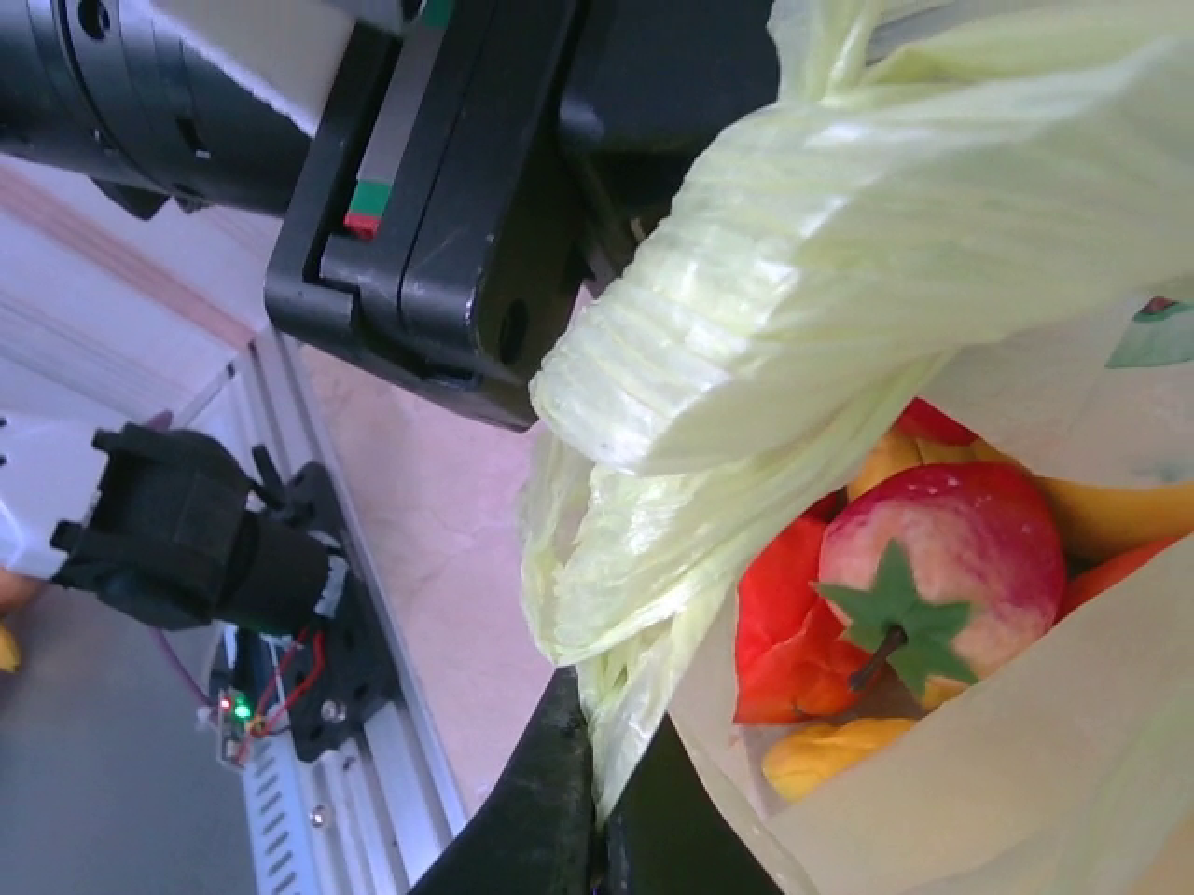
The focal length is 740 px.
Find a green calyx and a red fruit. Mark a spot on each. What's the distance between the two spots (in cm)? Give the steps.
Green calyx: at (909, 633), depth ≈ 19.4 cm
Red fruit: at (943, 564), depth ≈ 18.8 cm
Gap across the image ≈ 2.0 cm
Depth gap = 19.4 - 18.8 = 0.6 cm
Total distance = √(gap across the image² + depth gap²) = √(2.0² + 0.6²) = 2.1 cm
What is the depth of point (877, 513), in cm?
20.1
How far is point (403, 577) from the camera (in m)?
0.42
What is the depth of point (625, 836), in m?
0.06
